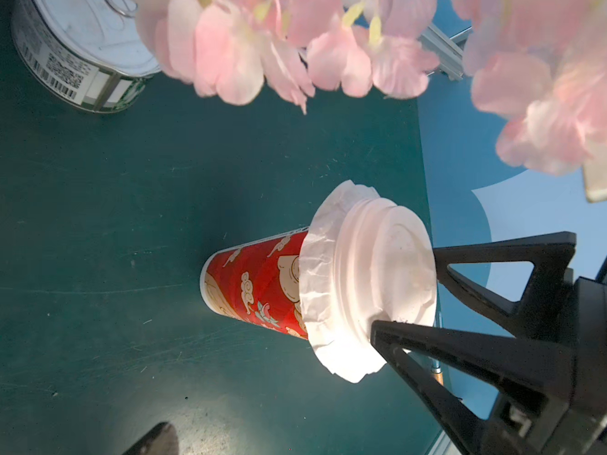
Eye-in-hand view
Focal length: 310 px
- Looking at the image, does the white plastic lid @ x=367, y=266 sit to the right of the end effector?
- Yes.
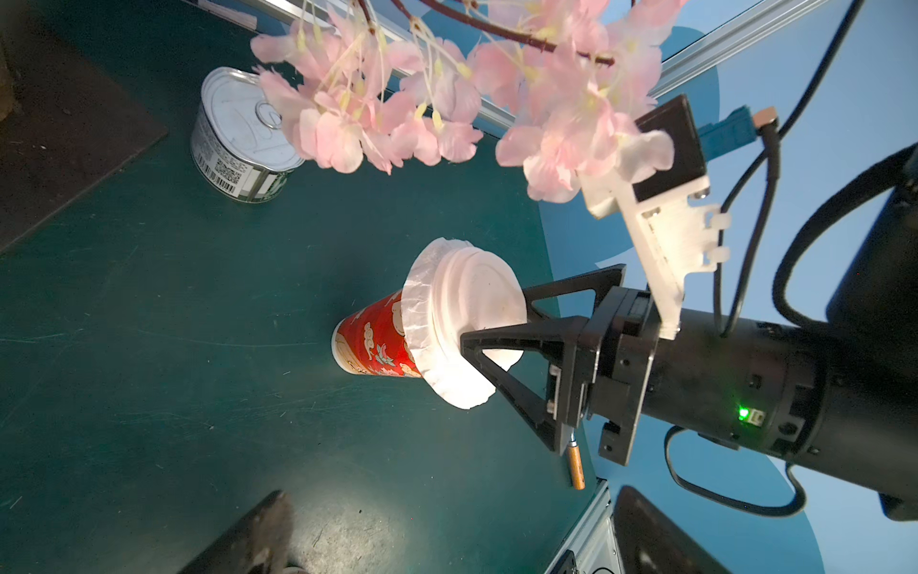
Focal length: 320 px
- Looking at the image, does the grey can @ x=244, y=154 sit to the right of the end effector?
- No.
